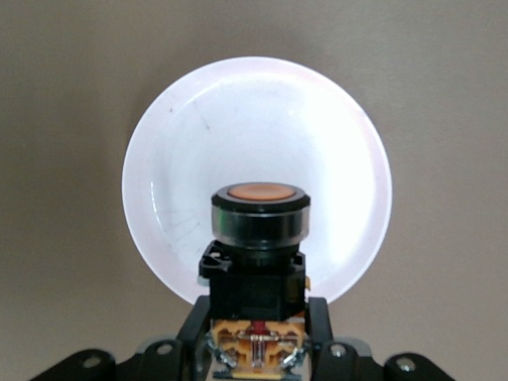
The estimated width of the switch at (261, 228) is 1.4 inches.
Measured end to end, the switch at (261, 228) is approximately 2.7 inches.
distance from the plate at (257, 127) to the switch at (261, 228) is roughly 6.2 inches
